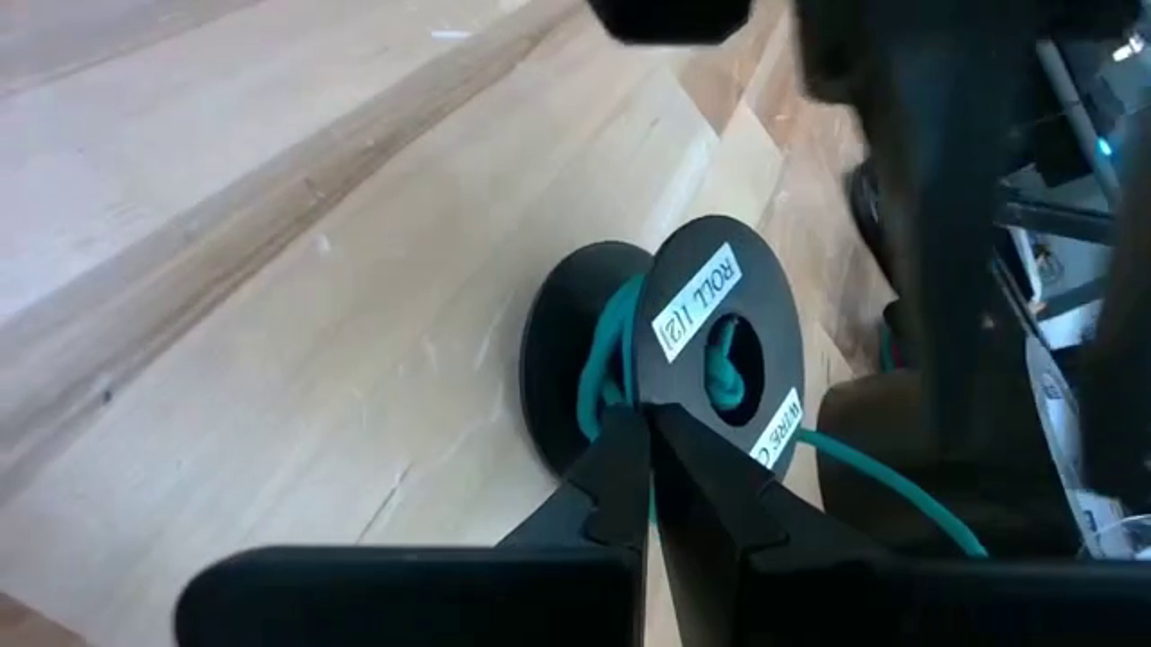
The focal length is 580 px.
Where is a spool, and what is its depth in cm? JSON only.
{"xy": [713, 268], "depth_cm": 12.6}
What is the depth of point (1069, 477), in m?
0.174
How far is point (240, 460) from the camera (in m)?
0.092
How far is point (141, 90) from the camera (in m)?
0.099
